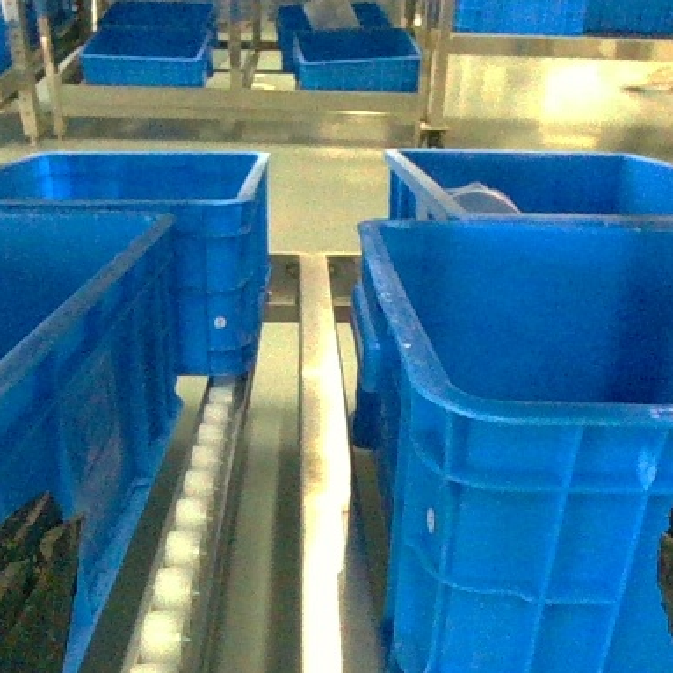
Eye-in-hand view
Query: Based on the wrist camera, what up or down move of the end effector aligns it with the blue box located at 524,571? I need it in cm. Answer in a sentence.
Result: It's 12.6 centimetres down.
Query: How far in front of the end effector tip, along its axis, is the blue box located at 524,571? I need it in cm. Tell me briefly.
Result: About 10.8 centimetres along the axis.
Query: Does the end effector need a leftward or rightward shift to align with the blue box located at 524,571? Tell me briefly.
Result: The blue box located at 524,571? right.
